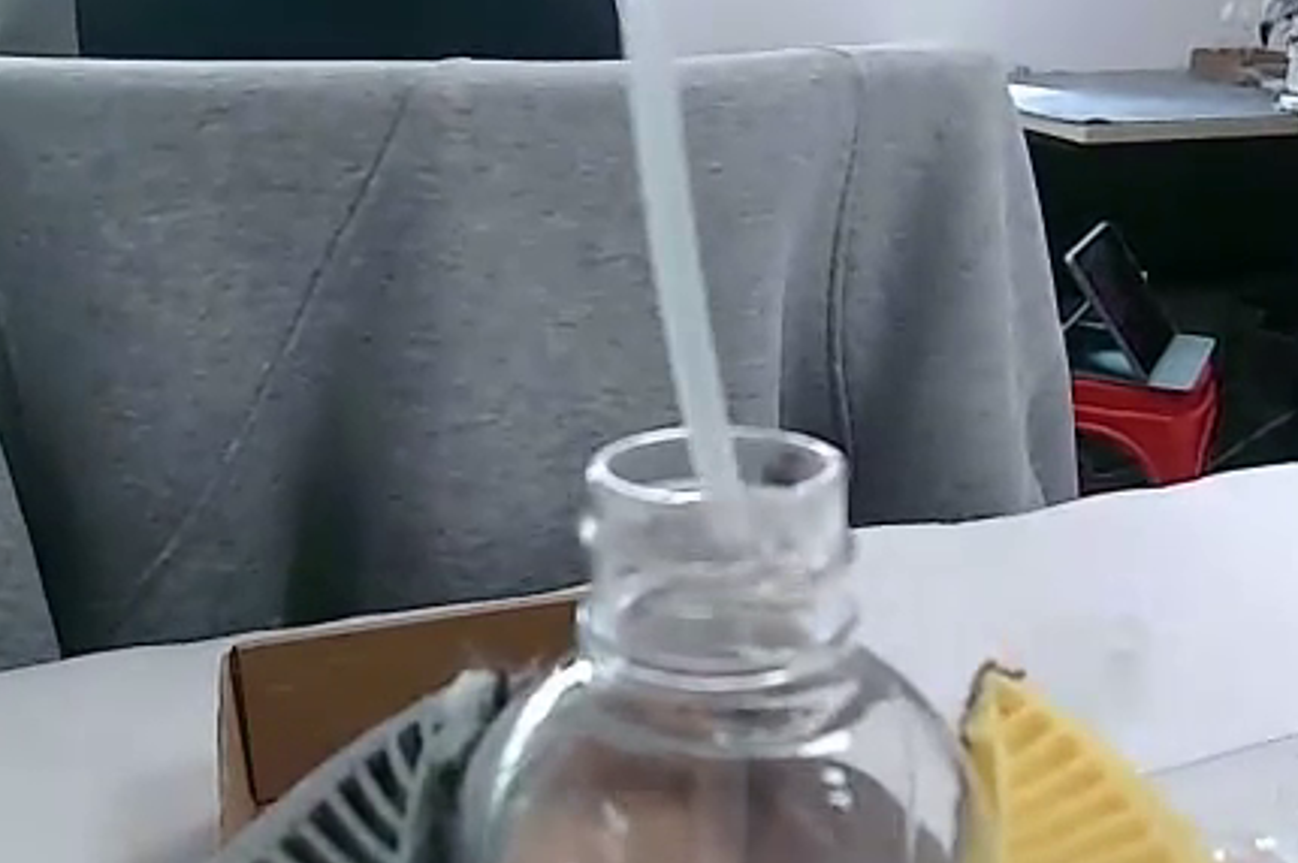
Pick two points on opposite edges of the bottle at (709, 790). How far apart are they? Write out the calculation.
Actual span ≈ 3.7 cm
Endpoints: (463, 790), (973, 790)
Span in pixels = 973 − 463 = 510 px
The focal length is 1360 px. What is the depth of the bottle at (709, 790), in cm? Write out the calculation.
Distance from the camera = focal length × actual span / span in pixels = 1360 × 3.7 / 510 = 9.9 cm
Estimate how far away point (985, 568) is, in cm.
52.3
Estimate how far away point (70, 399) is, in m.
0.523
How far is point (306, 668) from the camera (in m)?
0.396
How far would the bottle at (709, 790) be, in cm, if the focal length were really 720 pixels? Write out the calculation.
Distance from the camera = focal length × actual span / span in pixels = 720 × 3.7 / 510 = 5.2 cm
